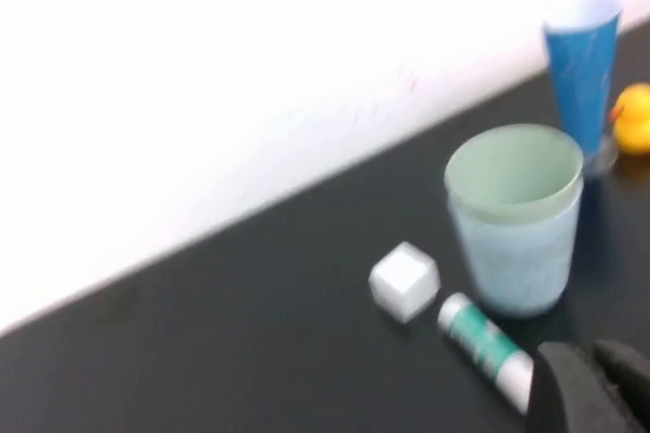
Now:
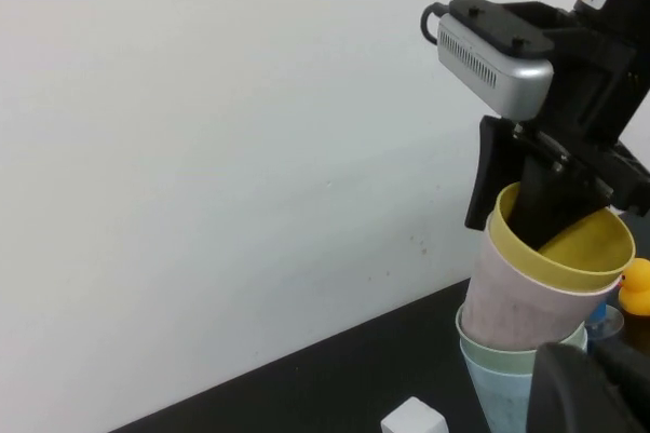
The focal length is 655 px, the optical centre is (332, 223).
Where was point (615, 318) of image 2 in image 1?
[609, 149]
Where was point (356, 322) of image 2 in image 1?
[344, 163]
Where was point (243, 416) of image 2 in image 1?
[235, 265]
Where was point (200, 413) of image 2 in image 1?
[192, 262]
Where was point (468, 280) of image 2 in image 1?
[458, 113]
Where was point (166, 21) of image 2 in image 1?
out of view
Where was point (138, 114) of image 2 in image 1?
out of view
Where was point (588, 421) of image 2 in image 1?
on the gripper
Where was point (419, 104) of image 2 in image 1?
out of view
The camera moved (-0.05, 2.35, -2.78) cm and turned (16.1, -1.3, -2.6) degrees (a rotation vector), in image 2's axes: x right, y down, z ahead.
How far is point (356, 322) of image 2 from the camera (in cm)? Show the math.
Match in image 1: (344, 163)
Lens distortion: small
With the camera's turn undone = (344, 163) rotated by (-16.1, 1.3, 2.6) degrees = (358, 350)
Disparity in y = 350 - 322 = 28 px
Pixels from centre = 350 - 223 = 127 px
Depth = (focal length * move down - pixels from centre * move ahead) / disparity = (655 * 2.35 - 127 * (-2.78)) / 28 = (1539.25 - (-353.06)) / 28 = 1892.31 / 28 = 67.6 cm
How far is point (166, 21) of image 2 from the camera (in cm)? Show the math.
Match in image 1: out of view, so can't triangulate
Depth by eye ~ 52.6 cm
